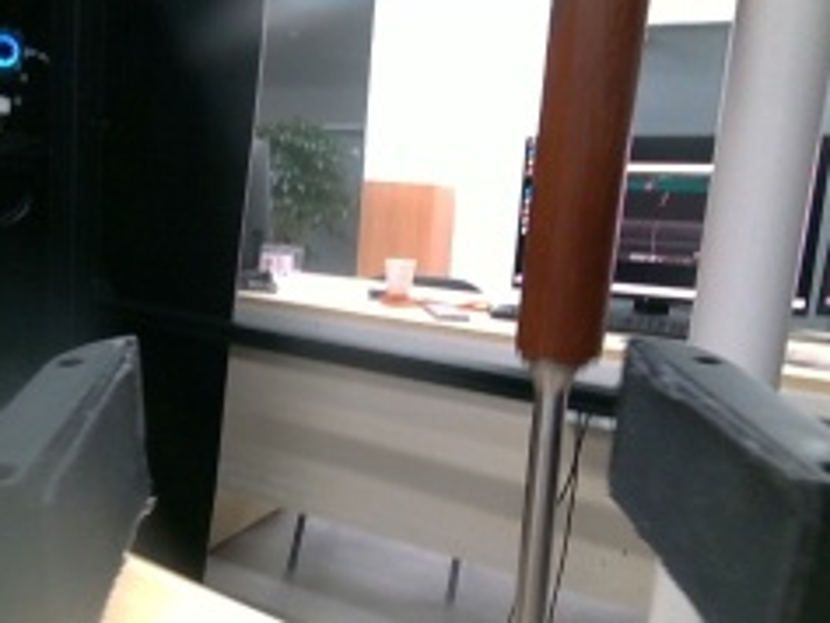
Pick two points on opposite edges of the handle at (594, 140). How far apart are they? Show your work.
Real span: about 1.6 cm
Endpoints: (540, 135), (627, 144)
Apparent span = sqrt((627 - 540)^2 + (144 - 135)^2) = 87 px
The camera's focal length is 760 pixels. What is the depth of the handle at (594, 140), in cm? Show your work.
Depth = focal length * real span / apparent span = 760 * 1.6 / 87 = 14.0 cm
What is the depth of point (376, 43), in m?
4.310
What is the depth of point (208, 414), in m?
1.413
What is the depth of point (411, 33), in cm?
422.3
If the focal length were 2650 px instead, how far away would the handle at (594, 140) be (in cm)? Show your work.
Depth = focal length * real span / apparent span = 2650 * 1.6 / 87 = 48.7 cm
